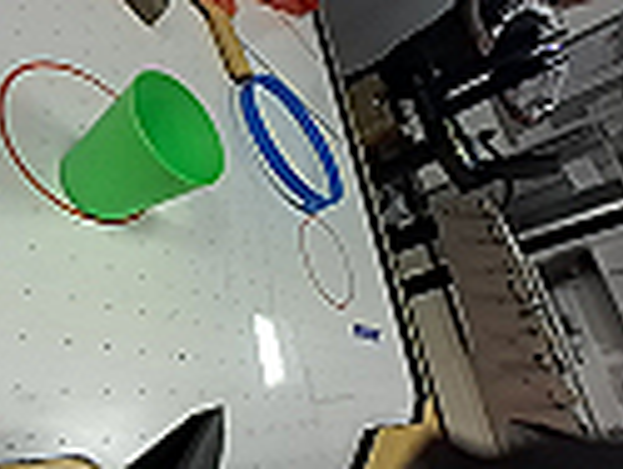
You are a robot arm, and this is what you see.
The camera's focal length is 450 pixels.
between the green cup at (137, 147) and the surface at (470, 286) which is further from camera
the surface at (470, 286)

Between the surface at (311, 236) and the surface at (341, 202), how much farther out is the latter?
approx. 143 mm

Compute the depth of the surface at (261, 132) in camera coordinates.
approx. 506 mm

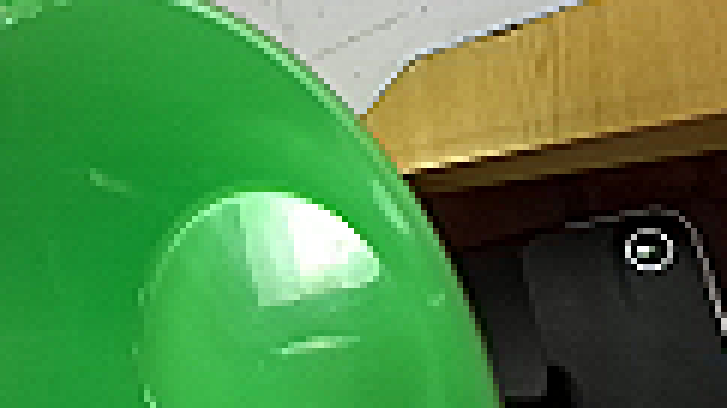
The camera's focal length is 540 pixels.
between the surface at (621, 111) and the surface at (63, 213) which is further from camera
the surface at (621, 111)

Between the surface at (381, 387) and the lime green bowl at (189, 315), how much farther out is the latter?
approx. 32 mm

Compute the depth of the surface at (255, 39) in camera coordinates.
approx. 118 mm

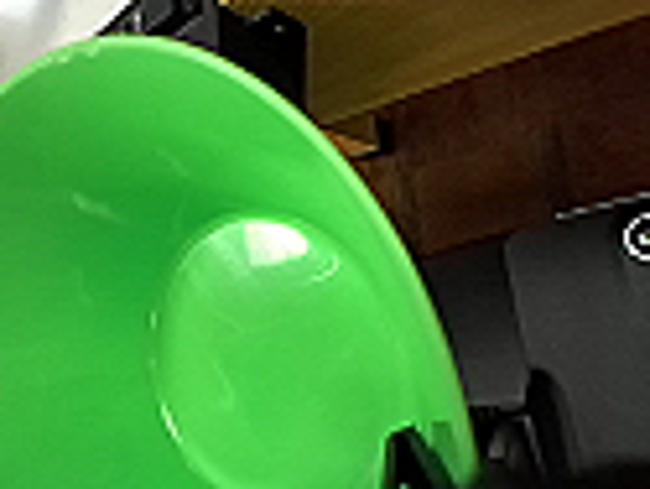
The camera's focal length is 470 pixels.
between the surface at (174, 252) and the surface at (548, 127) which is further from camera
the surface at (548, 127)

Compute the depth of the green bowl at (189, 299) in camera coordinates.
approx. 199 mm

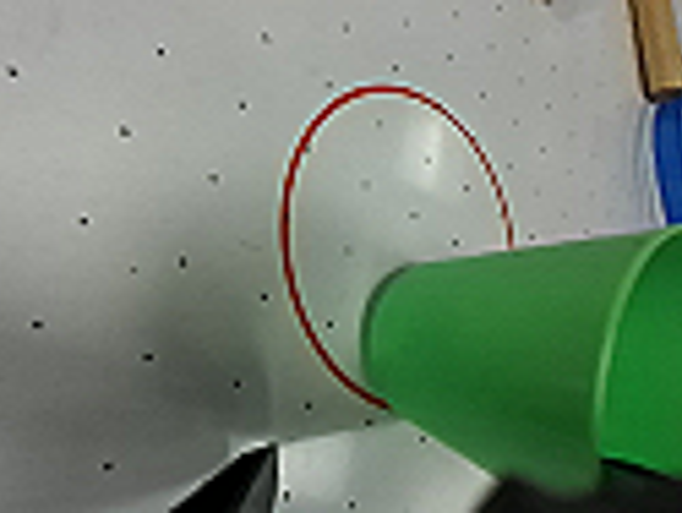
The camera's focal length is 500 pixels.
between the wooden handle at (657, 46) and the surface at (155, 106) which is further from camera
the wooden handle at (657, 46)

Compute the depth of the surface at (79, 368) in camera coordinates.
approx. 114 mm

